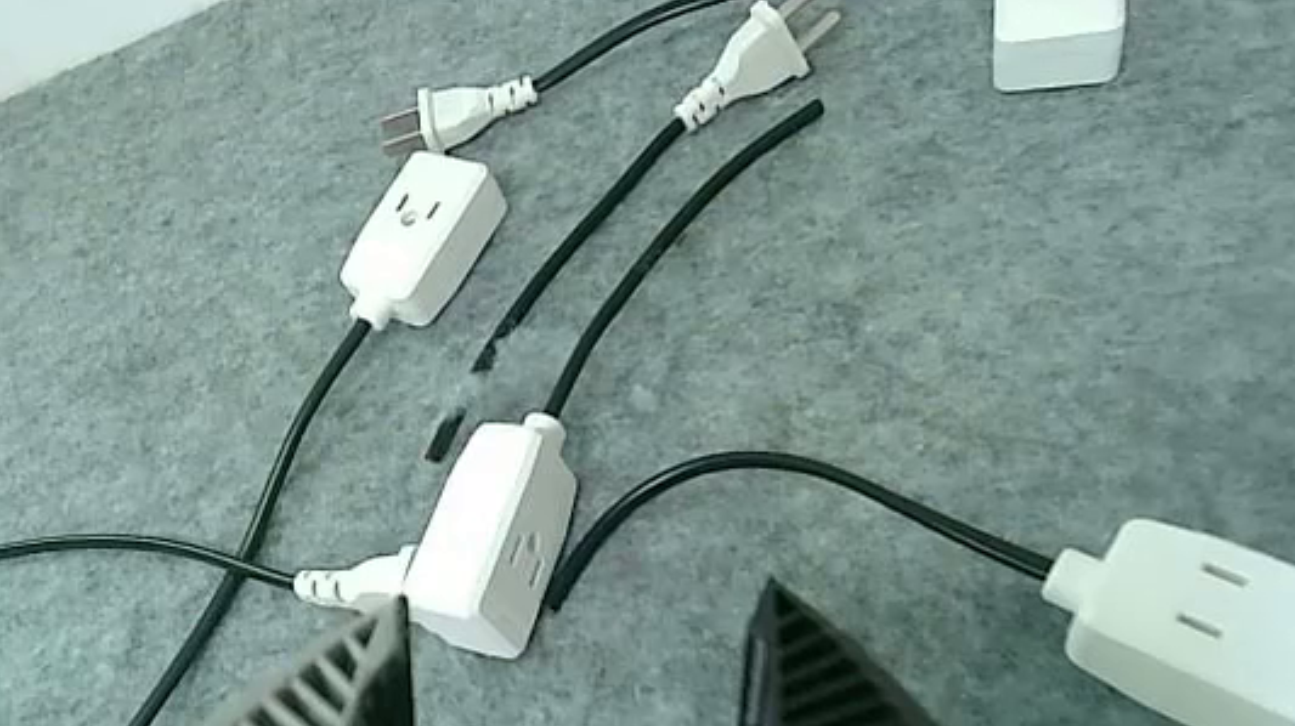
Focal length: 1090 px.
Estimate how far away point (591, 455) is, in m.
0.28
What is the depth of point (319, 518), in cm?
29.9
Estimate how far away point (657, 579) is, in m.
0.25
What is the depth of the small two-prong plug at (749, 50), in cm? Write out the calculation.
Real size ≈ 1.9 cm
Edge pixels: (738, 27), (768, 88)
Size in pixels = √((768 - 738)² + (88 - 27)²) = 68 px
Depth = focal length · real size / size in pixels = 1090 · 1.9 / 68 = 30.5 cm
